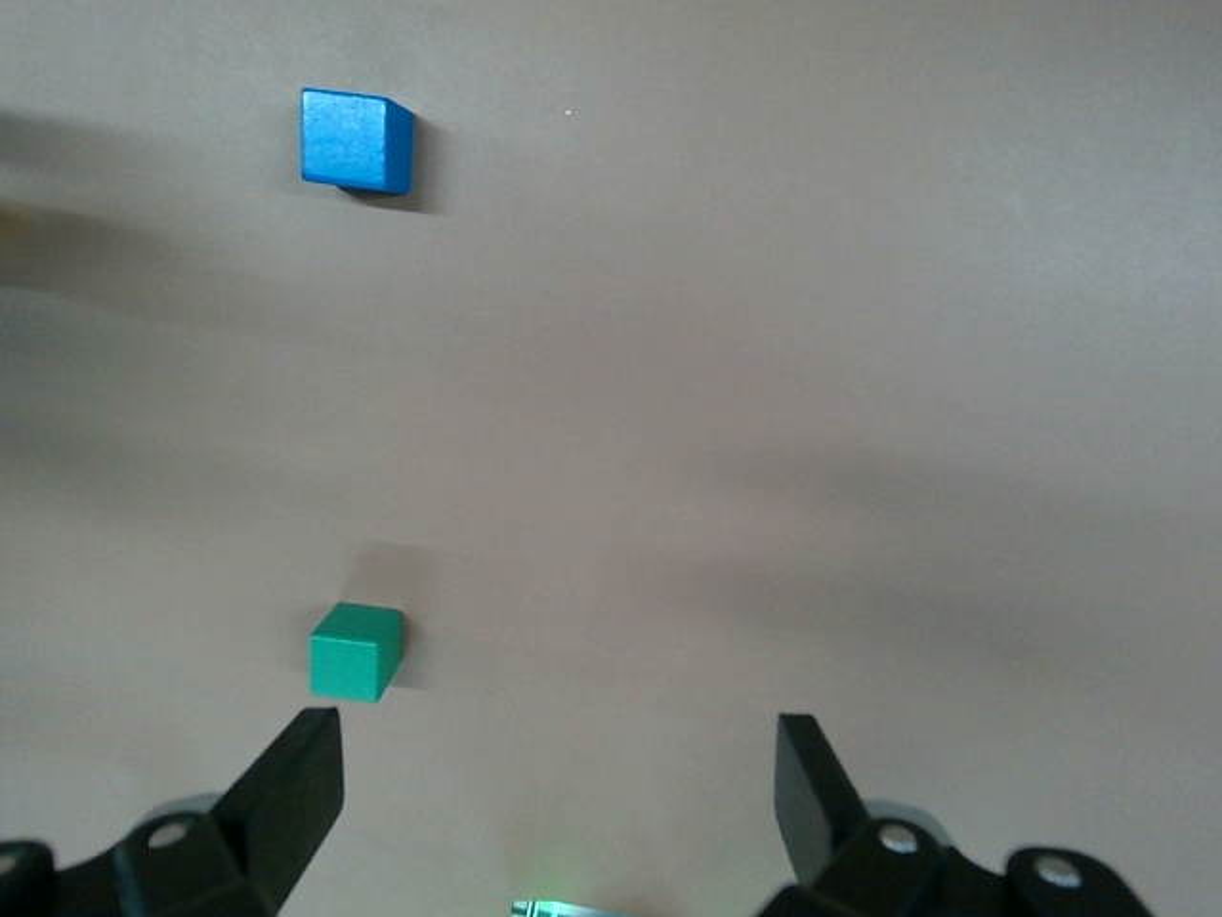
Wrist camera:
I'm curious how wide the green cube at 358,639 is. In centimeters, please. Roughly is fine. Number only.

6

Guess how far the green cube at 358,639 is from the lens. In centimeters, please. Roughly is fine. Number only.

51

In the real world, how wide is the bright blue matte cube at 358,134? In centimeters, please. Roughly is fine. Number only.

6

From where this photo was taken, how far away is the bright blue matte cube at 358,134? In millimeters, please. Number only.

413

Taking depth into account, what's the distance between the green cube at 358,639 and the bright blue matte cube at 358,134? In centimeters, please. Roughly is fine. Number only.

32

